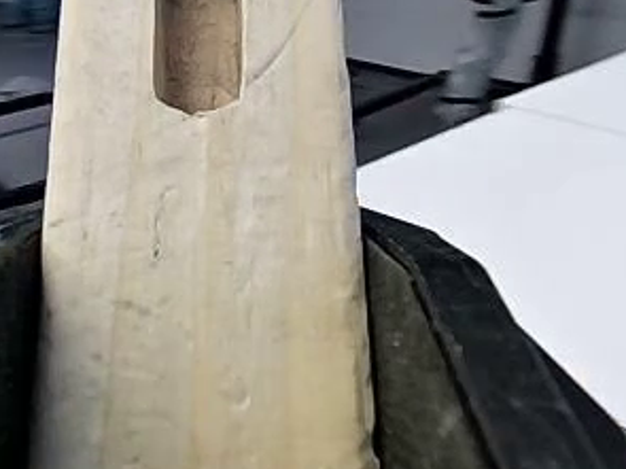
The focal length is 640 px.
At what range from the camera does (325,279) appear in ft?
0.251

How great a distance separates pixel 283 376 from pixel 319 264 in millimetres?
13

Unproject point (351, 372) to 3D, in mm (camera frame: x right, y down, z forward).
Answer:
(4, 15, 75)

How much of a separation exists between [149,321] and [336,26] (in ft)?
0.150

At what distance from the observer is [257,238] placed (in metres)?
0.077

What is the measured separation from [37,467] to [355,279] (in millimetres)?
41

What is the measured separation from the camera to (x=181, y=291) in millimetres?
75

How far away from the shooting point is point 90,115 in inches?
3.10

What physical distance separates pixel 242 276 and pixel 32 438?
29 mm

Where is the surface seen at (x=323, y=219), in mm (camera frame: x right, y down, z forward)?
(1, -2, 78)

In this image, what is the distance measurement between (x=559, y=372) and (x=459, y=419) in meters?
0.010

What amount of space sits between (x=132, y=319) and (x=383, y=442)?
31 millimetres

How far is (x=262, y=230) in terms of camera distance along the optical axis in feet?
0.253

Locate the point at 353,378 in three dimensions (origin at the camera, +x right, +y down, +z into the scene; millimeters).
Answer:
(4, 16, 75)

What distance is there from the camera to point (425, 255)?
0.243ft

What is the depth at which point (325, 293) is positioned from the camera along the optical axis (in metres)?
0.076

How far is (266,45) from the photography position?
0.083 meters

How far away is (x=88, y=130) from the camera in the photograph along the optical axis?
0.078m
